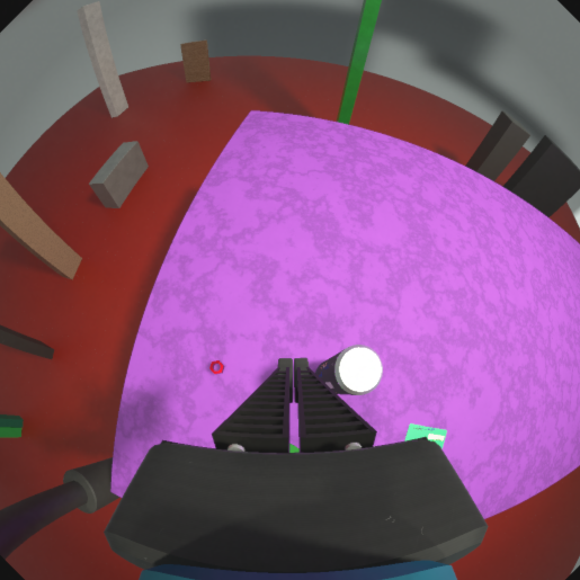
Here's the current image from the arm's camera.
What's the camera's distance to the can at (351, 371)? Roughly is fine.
Somewhere near 0.23 metres.

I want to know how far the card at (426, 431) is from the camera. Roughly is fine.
Looks like 0.32 metres.

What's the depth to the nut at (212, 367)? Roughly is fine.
The depth is 0.34 metres.

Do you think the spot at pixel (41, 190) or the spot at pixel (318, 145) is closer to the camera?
The spot at pixel (318, 145) is in front.

